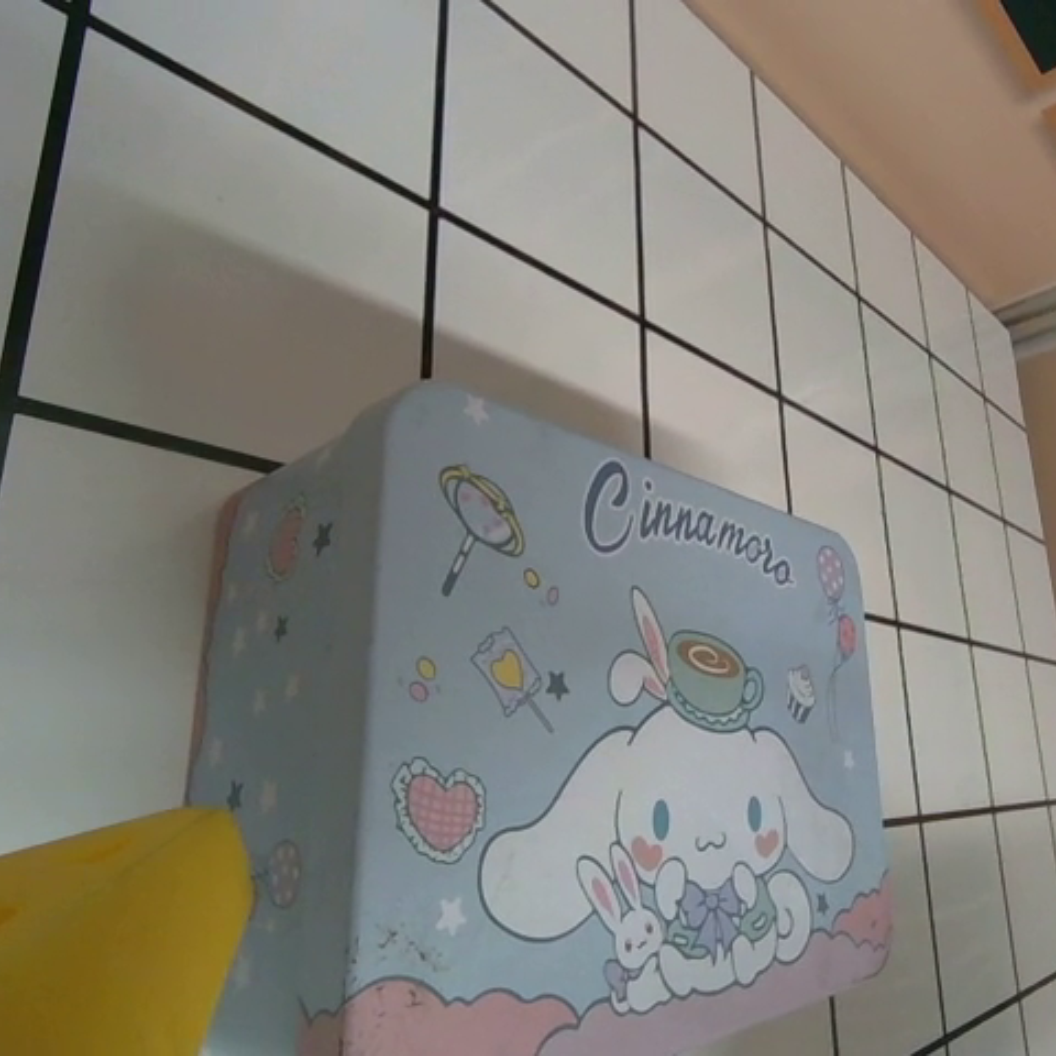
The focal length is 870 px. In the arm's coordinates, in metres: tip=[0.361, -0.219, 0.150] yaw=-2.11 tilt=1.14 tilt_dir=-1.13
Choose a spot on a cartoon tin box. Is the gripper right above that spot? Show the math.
Cartoon tin box: pixel (535, 735)
Where the gripper would land: (333, 859)
Offset right in the picture ≈ 0.036 m
Offset up in the picture ≈ 0.023 m
Picture right, in the arm's axes = (cos(yaw), sin(yaw)) = (cos(-2.11), sin(-2.11)) = (-0.513, -0.858)
Picture up, in the arm's axes = (-sin(yaw), cos(yaw)) = (0.858, -0.513)
Move = offset right × picture right + offset up × picture up = 0.036 × (-0.513, -0.858) + 0.023 × (0.858, -0.513) = (0.001, -0.043) m
Goal = tip + move = (0.361, -0.219) + (0.001, -0.043) = (0.362, -0.262) m
Distance to move = √(0.001² + (-0.043)²) = 0.043 m
Lined up (within 0.02 m)? 0.043 ≥ 0.02, so no
